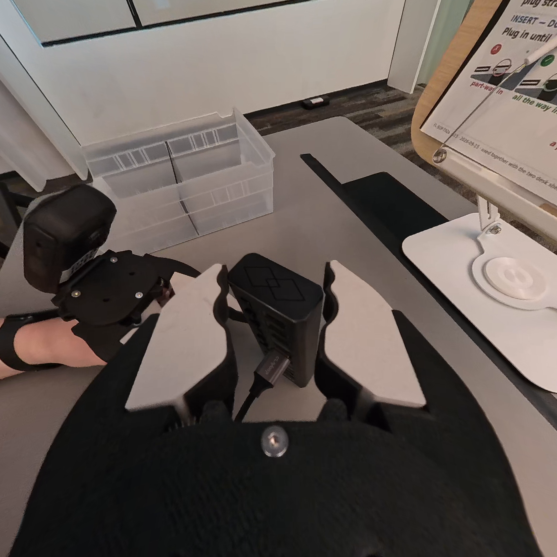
Between pixel (407, 201) and pixel (477, 321), the more distant from the lens is pixel (407, 201).
Depth-wise, pixel (34, 99) exceeds pixel (408, 346) by 164.0 centimeters.
Pixel (178, 236) appears at a camera distance of 37.1 centimeters.
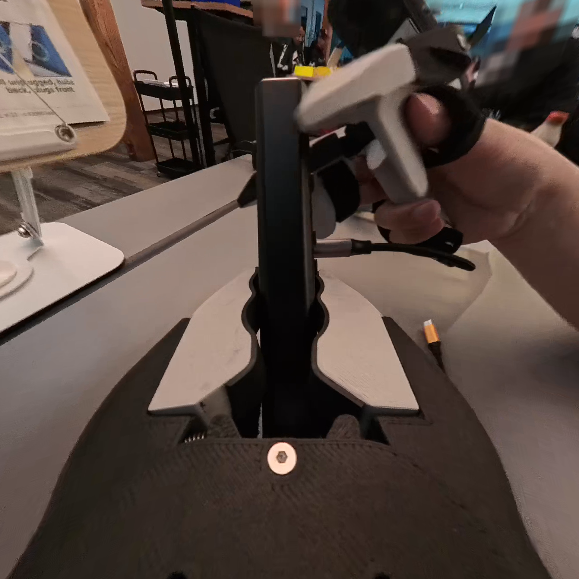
Between pixel (44, 55) and pixel (199, 422), the more distant from the lens is pixel (44, 55).
Depth-wise, pixel (6, 264) exceeds pixel (90, 546) by 22.3 centimeters.
Pixel (39, 207) appears at a camera distance of 175.2 centimeters.
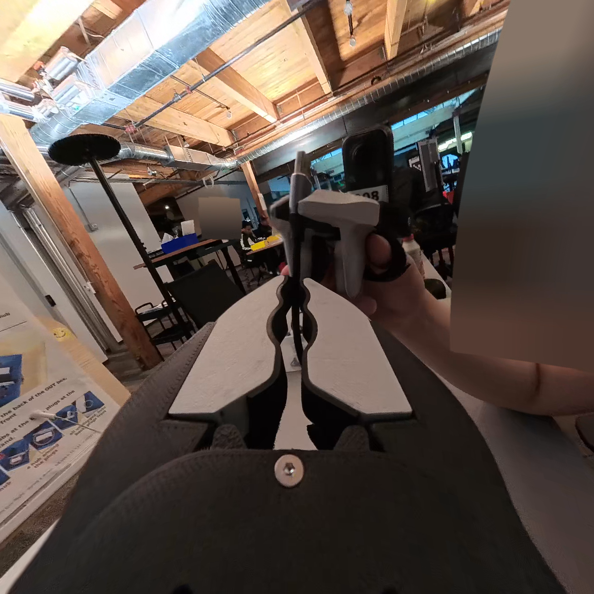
Between pixel (195, 153) and pixel (449, 207), the more distant from the lens is pixel (195, 153).
Pixel (201, 512) appears at a camera distance of 4.5 centimeters.
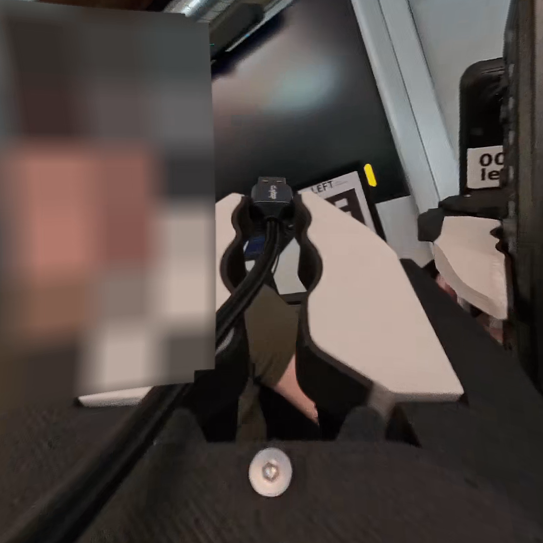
Between pixel (380, 390) and pixel (373, 95), the more distant from the lens is pixel (373, 95).
Pixel (349, 52) appears at a camera distance of 136.7 centimeters.
